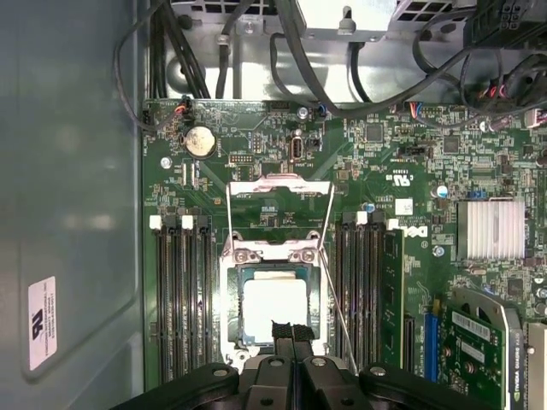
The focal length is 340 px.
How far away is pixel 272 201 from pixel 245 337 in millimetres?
98

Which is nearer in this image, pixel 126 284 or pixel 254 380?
pixel 254 380

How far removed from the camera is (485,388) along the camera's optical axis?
193 mm

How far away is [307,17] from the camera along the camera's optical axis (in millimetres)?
158

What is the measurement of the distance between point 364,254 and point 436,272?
5.8cm

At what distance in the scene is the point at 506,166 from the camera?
0.25m

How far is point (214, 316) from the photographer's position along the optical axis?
0.787 ft

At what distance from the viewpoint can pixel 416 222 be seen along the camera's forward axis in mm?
250

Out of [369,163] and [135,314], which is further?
[369,163]

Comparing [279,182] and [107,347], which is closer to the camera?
[107,347]

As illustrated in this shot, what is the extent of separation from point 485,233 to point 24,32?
0.28 m

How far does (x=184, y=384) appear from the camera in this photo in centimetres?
9.3

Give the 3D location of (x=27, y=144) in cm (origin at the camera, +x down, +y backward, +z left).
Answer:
(-2.3, -11.7, 8.5)

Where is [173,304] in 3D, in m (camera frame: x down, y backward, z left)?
(0.066, -0.236, 0.069)

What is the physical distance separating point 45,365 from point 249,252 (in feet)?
0.43

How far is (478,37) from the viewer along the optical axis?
0.638 feet

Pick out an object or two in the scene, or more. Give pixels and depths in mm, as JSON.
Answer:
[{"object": "motherboard", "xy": [257, 145], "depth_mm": 241}, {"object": "thin lever", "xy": [336, 301], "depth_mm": 244}, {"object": "cpu", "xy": [273, 312], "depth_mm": 235}, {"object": "black socket", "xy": [208, 299], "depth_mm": 238}]

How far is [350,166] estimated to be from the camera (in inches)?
9.68
